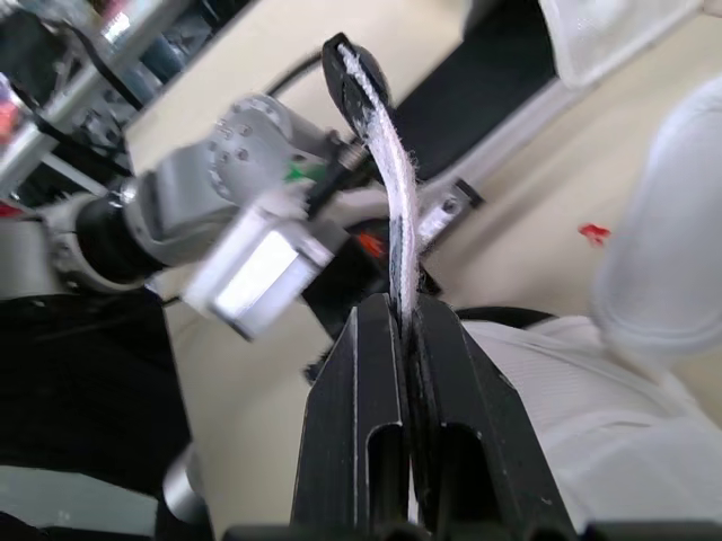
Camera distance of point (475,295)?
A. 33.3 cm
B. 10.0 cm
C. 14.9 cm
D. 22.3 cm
D.
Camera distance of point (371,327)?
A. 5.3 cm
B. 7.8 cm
B.
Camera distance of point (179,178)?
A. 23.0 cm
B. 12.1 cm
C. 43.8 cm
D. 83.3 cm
A.
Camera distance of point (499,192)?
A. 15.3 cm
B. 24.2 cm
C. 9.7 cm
B.
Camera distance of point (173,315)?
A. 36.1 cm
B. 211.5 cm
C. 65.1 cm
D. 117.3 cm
A.
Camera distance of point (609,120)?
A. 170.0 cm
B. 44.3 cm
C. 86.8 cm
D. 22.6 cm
D.
